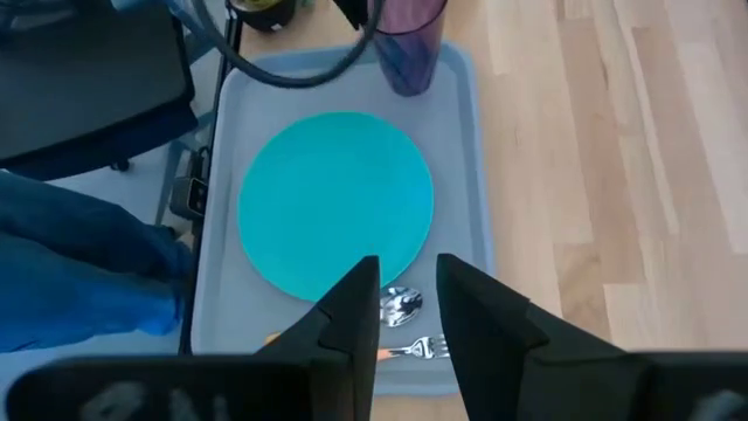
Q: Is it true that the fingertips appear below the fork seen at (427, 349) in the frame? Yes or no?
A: no
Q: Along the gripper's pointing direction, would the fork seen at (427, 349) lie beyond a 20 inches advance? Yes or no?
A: no
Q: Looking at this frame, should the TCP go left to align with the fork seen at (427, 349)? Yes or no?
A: no
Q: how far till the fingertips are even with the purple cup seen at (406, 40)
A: 31.7 centimeters
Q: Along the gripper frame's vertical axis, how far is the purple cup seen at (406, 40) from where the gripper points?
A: up by 8.3 centimeters
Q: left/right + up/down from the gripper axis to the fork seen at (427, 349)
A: right by 5.0 centimeters, down by 24.6 centimeters
